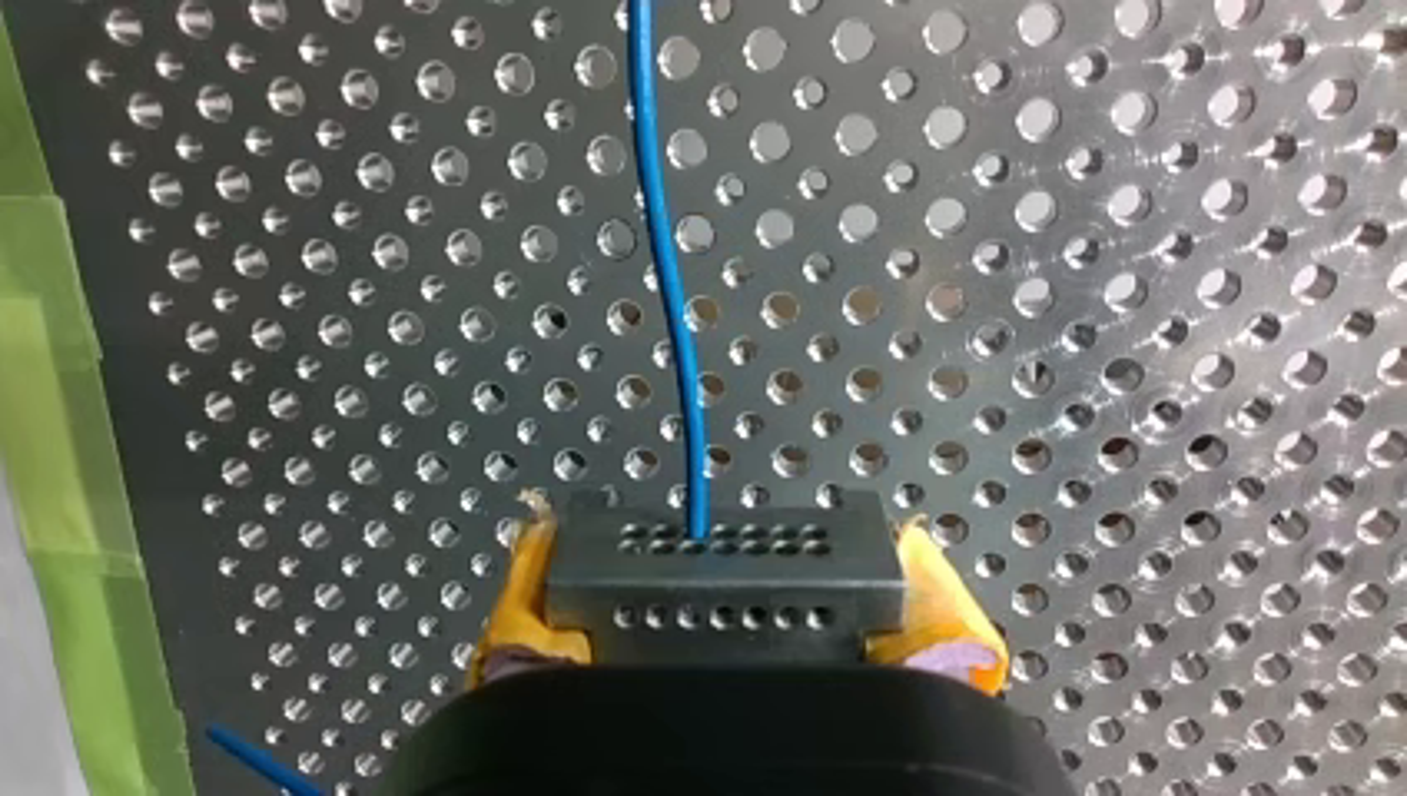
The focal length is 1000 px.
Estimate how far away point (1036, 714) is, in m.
0.27
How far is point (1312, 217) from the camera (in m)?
0.22
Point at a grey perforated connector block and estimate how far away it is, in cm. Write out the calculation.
Location: (774, 592)
Opposite edges: (549, 580), (900, 580)
Span in pixels = 900 - 549 = 351 px
Physical span ≈ 3.9 cm
Distance = focal length * physical span / span in pixels = 1000 * 3.9 / 351 = 11.1 cm
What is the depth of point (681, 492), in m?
0.27
